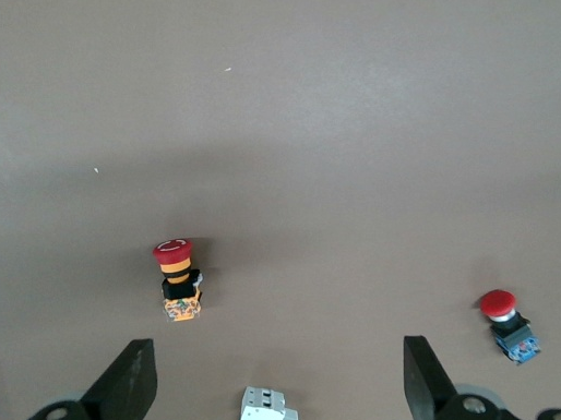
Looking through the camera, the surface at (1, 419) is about 0.481 m away.
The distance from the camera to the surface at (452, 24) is 0.417 m.
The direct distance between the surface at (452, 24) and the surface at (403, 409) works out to 0.438 m.
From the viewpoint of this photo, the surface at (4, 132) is 0.424 m away.
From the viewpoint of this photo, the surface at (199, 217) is 0.447 m away.
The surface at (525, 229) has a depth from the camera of 0.462 m.
